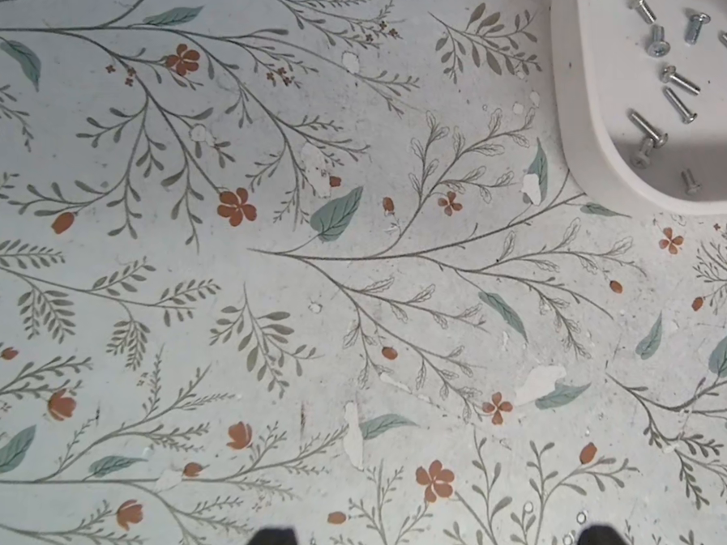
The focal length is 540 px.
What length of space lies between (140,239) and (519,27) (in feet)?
0.741

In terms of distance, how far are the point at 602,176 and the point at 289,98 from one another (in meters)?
0.163

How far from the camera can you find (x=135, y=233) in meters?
0.285

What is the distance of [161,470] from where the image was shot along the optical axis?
0.277 m

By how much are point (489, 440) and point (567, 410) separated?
44 mm

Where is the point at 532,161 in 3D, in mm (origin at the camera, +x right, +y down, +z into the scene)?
(93, -58, 289)

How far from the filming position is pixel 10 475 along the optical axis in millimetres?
278

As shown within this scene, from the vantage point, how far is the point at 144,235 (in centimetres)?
28.5

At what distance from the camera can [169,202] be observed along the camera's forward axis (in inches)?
11.27

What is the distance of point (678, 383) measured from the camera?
11.03 inches

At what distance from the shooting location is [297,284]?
0.283 m

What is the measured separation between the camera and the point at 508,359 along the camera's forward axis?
0.918 ft

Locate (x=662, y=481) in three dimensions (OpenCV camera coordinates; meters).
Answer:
(0.161, 0.106, 0.275)

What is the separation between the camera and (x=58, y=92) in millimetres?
290

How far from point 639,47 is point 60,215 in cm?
31.6

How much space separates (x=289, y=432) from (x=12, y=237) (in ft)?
0.509

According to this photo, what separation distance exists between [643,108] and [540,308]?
12.6cm

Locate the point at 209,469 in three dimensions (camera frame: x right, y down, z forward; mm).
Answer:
(-70, 86, 277)
